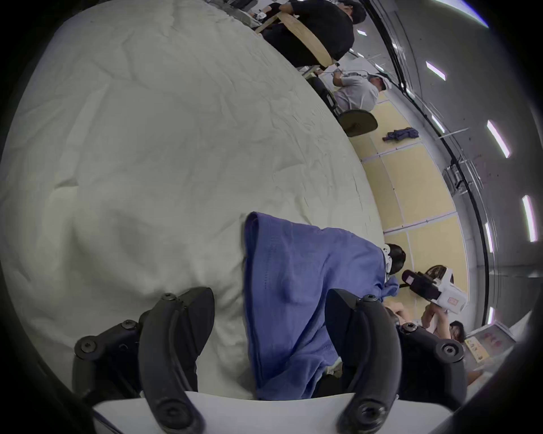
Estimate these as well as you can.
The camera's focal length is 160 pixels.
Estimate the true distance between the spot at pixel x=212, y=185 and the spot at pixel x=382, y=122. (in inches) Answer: 104.7 in.
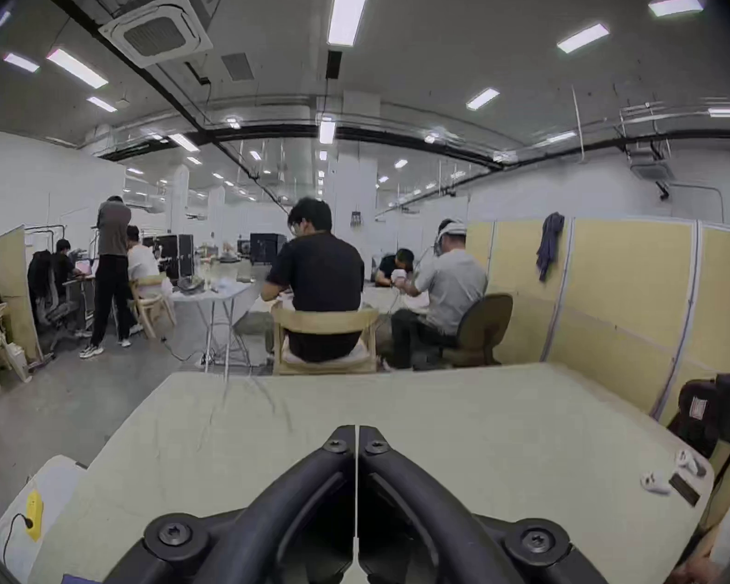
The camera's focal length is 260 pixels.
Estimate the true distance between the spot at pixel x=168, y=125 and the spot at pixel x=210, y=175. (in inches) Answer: 87.8 in.
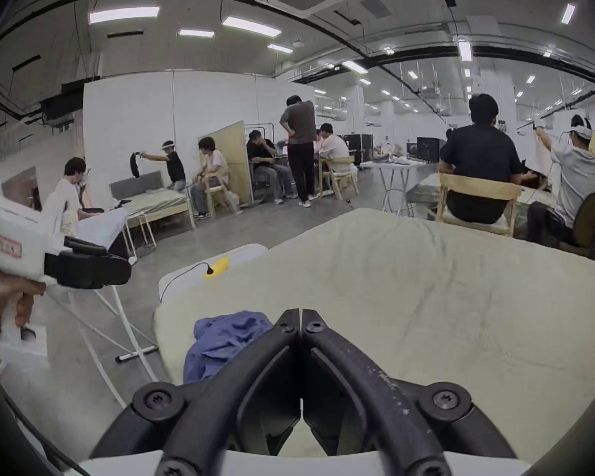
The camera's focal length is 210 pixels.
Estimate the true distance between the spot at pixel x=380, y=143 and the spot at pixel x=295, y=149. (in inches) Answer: 247.1 in.
